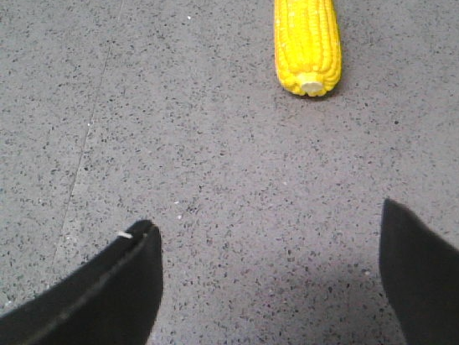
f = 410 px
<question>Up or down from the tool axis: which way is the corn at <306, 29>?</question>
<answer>up</answer>
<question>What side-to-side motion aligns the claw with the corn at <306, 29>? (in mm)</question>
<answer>right: 26</answer>
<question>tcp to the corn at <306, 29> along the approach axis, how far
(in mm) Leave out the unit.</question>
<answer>221</answer>
